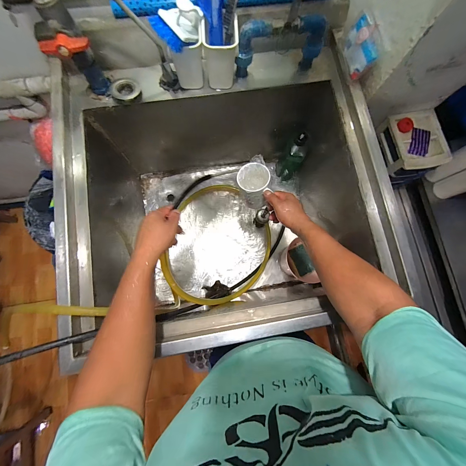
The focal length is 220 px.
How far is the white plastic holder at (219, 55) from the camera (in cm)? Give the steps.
Edge pixels: (204, 20), (210, 87)
True span ≈ 15.0 cm
Apparent span = √((210 - 204)² + (87 - 20)²) = 67 px
Depth = focal length × true span / apparent span = 220 × 15.0 / 67 = 49.3 cm
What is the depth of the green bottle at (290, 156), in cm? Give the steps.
Edge pixels: (307, 133), (279, 178)
True span ≈ 18.5 cm
Apparent span = √((307 - 279)² + (178 - 133)²) = 53 px
Depth = focal length × true span / apparent span = 220 × 18.5 / 53 = 76.8 cm
